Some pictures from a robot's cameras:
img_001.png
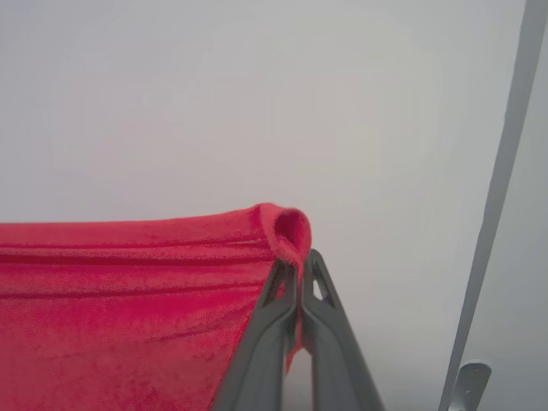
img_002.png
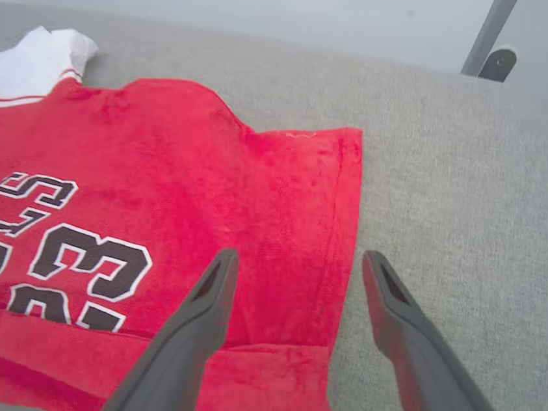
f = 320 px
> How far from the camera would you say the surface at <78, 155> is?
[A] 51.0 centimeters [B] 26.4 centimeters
[B] 26.4 centimeters
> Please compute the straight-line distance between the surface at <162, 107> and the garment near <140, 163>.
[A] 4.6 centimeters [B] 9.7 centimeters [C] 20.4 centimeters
[A] 4.6 centimeters
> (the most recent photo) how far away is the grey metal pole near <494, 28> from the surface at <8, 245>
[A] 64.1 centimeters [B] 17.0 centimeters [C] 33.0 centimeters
[A] 64.1 centimeters
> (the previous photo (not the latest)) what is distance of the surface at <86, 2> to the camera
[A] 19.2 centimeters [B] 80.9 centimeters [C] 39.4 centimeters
[C] 39.4 centimeters
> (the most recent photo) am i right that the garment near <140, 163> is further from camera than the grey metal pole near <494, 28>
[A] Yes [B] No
[B] No
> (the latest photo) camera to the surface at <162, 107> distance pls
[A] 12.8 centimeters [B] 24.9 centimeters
[B] 24.9 centimeters
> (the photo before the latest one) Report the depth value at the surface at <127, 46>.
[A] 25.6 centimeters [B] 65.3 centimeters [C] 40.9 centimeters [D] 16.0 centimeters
[C] 40.9 centimeters
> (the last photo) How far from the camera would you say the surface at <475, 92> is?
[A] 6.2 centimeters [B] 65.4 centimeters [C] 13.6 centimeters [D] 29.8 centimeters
[D] 29.8 centimeters
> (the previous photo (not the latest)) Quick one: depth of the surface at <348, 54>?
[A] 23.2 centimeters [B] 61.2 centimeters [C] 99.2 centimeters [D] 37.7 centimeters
[D] 37.7 centimeters
